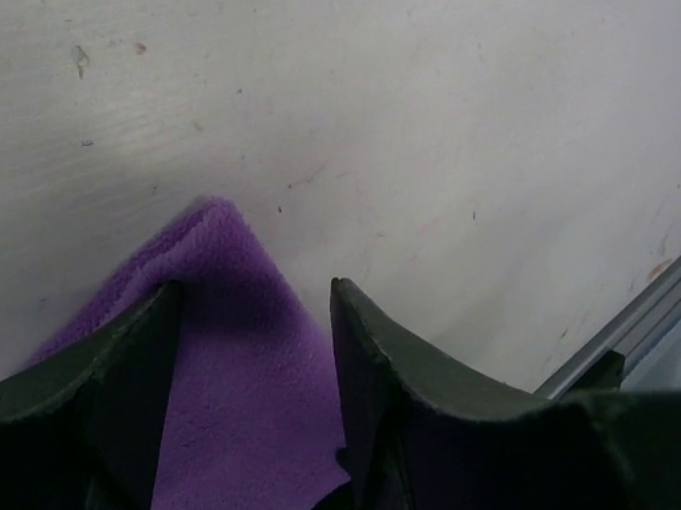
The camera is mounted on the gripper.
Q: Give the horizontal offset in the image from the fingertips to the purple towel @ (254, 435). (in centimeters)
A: left 0.3 centimeters
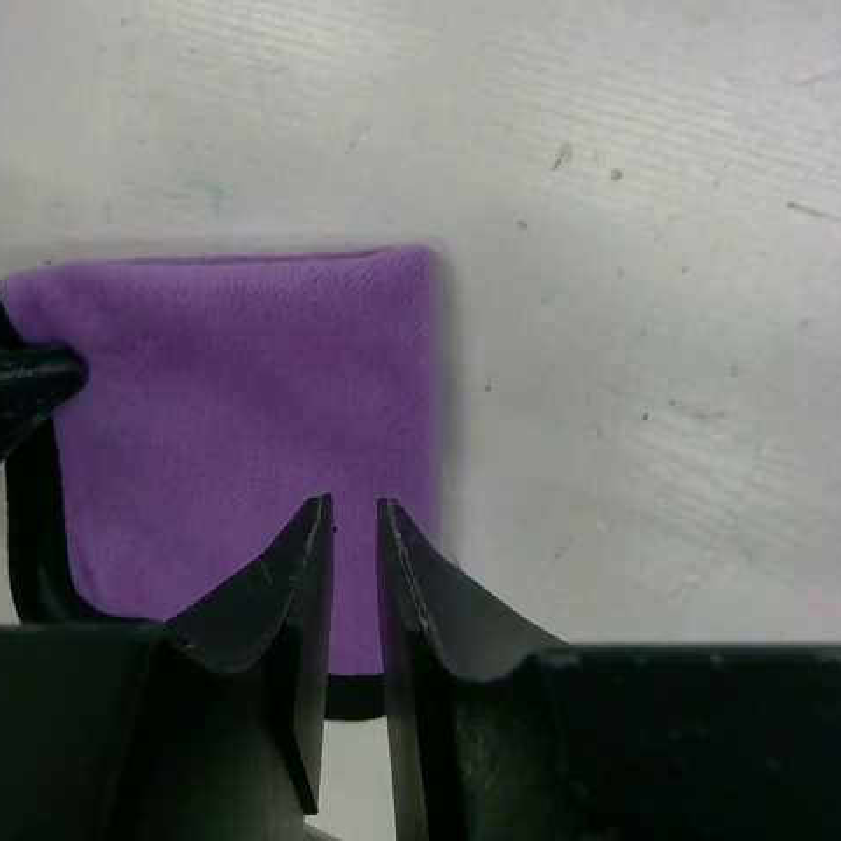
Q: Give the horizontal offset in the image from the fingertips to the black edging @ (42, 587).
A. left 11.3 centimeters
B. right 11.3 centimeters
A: A. left 11.3 centimeters
